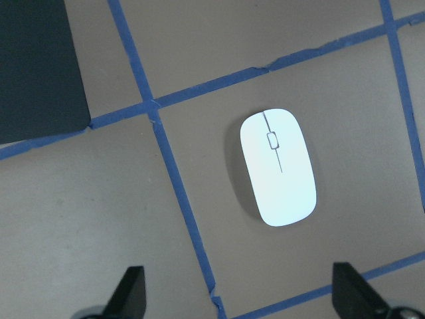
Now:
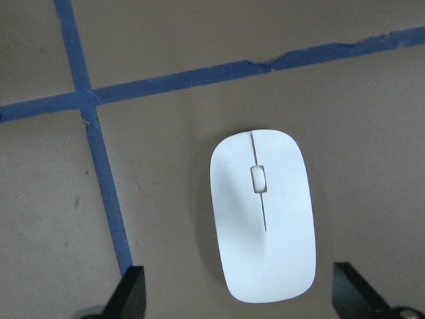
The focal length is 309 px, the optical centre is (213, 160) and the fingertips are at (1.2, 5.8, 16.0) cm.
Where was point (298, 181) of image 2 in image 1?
[297, 138]
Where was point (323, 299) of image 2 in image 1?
[323, 217]
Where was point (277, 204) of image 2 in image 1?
[287, 153]
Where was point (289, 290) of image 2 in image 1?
[302, 212]
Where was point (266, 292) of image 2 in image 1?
[287, 215]
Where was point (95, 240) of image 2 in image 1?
[164, 201]
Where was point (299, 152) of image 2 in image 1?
[295, 120]
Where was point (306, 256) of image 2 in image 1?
[309, 185]
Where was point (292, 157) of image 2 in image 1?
[291, 123]
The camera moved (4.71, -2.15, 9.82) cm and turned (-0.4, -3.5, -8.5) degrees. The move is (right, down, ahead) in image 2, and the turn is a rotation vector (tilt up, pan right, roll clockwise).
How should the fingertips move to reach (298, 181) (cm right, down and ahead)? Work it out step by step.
Match in image 1: (297, 138)
Lens distortion: small
Without the rotation = (297, 138) rotated by (0.4, 3.5, 8.5) degrees = (320, 150)
Disparity in y = 150 − 181 = -31 px
Pixels from centre = 150 − 160 = -10 px
Depth = (focal length × move down − pixels from centre × move ahead) ÷ disparity = (309 × (-2.15) − (-10) × 9.82) ÷ (-31) = (-664.35 − (-98.2)) ÷ (-31) = -566.15 ÷ (-31) = 18.3 cm
Right of the camera = (x − centre x) × depth ÷ focal length = (298 − 213) × 18.3 ÷ 309 = 5.0 cm
Down from the camera = (y − centre y) × depth ÷ focal length = (181 − 160) × 18.3 ÷ 309 = 1.2 cm
From the fingertips = (right, down, depth) − fingertips = (5.0, 1.2, 18.3) − (1.2, 5.8, 16.0) = (3.8, -4.6, 2.3) cm
Between the fingers? no
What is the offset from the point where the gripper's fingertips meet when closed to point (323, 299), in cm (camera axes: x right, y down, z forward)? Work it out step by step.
Match in image 1: (323, 217)
Lens distortion: small
Without the rotation = (323, 217) rotated by (0.4, 3.5, 8.5) degrees = (335, 233)
Disparity in y = 233 − 299 = -66 px
Pixels from centre = 233 − 160 = 73 px
Depth = (focal length × move down − pixels from centre × move ahead) ÷ disparity = (309 × (-2.15) − 73 × 9.82) ÷ (-66) = (-664.35 − 716.86) ÷ (-66) = -1381.21 ÷ (-66) = 20.9 cm
Right of the camera = (x − centre x) × depth ÷ focal length = (323 − 213) × 20.9 ÷ 309 = 7.4 cm
Down from the camera = (y − centre y) × depth ÷ focal length = (299 − 160) × 20.9 ÷ 309 = 9.4 cm
From the fingertips = (right, down, depth) − fingertips = (7.4, 9.4, 20.9) − (1.2, 5.8, 16.0) = (6.2, 3.6, 4.9) cm
Between the fingers? no
